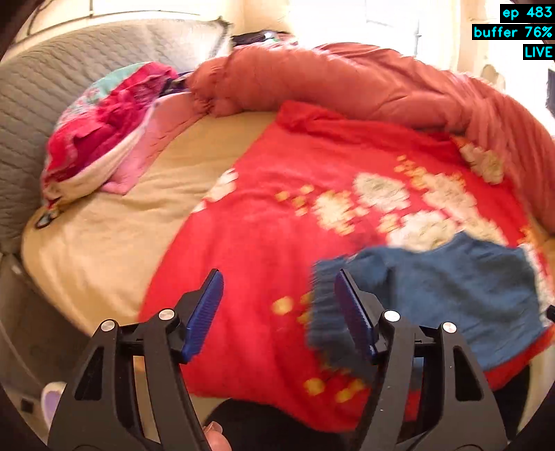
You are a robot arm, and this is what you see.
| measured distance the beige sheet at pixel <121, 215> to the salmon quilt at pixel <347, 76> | 660mm |
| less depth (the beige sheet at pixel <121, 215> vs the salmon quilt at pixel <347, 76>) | The beige sheet |
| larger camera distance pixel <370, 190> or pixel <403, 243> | Pixel <370, 190> |
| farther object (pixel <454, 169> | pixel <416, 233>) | Pixel <454, 169> |
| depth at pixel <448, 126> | 438mm |
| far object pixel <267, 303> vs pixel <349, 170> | Pixel <349, 170> |
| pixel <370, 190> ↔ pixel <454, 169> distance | 360mm |
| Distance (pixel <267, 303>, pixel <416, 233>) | 262mm |
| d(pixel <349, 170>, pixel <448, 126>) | 412mm |
